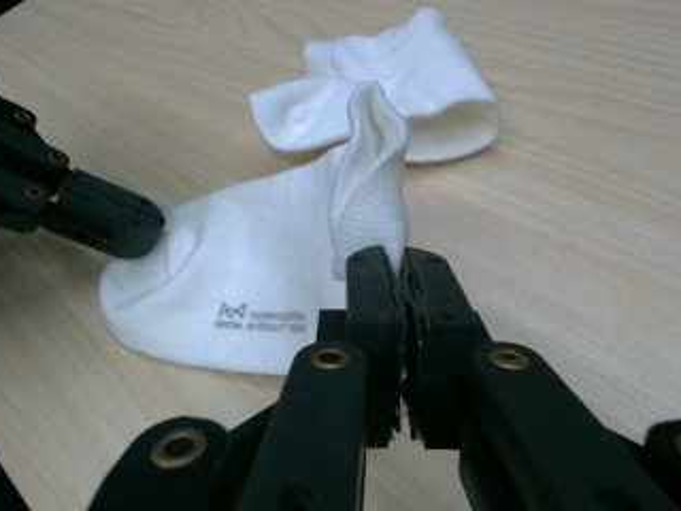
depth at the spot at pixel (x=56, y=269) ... 22.1 centimeters
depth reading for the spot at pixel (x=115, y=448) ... 16.7 centimeters
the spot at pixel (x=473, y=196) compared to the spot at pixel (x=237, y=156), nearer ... The spot at pixel (x=473, y=196)
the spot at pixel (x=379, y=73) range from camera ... 22.0 centimeters
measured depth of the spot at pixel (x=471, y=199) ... 19.0 centimeters
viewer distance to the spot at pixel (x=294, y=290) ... 17.8 centimeters
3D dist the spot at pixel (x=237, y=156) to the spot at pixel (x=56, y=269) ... 10.1 centimeters
